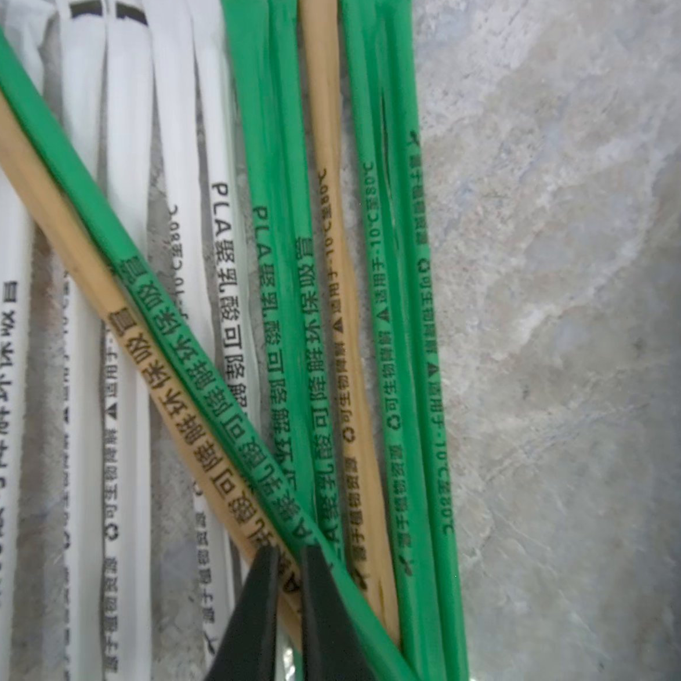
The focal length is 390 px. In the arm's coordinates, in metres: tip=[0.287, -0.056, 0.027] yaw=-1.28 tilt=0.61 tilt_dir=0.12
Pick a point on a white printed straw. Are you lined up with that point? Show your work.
White printed straw: pixel (180, 104)
Going straight down, the gripper lands at: (292, 557)
Error right in the picture ~ -0.031 m
Error up in the picture ~ 0.115 m
Picture right, in the arm's axes = (cos(yaw), sin(yaw)) = (cos(-1.28), sin(-1.28)) = (0.287, -0.958)
Picture up, in the arm's axes = (-sin(yaw), cos(yaw)) = (0.958, 0.287)
Move = error right * picture right + error up * picture up = -0.031 * (0.287, -0.958) + 0.115 * (0.958, 0.287) = (0.101, 0.063) m
New position = tip + move = (0.287, -0.056) + (0.101, 0.063) = (0.388, 0.007) m
Distance to move = sqrt(0.101**2 + 0.063**2) = 0.119 m
Lined up (within 0.02 m)? 0.119 >= 0.02, so no
